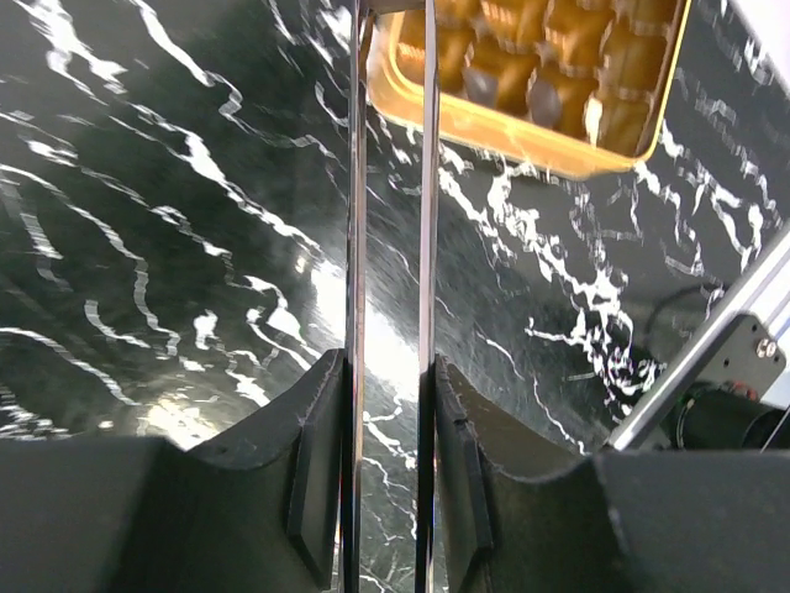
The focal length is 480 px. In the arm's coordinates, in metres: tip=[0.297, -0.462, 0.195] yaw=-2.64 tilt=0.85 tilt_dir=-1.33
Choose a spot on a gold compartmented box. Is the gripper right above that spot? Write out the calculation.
Gold compartmented box: at (552, 83)
Going straight down, the gripper lands at: (317, 317)
Offset right in the image: about 0.146 m
Offset up in the image: about 0.154 m
Image right, in the arm's axes = (cos(yaw), sin(yaw)) = (cos(-2.64), sin(-2.64)) = (-0.877, -0.481)
Image up, in the arm's axes = (-sin(yaw), cos(yaw)) = (0.481, -0.877)
Move = offset right * image right + offset up * image up = 0.146 * (-0.877, -0.481) + 0.154 * (0.481, -0.877) = (-0.054, -0.205) m
Target = tip + move = (0.297, -0.462) + (-0.054, -0.205) = (0.243, -0.667) m
Distance to move = sqrt((-0.054)^2 + (-0.205)^2) = 0.212 m
Lined up (within 0.02 m)? 0.212 >= 0.02, so no
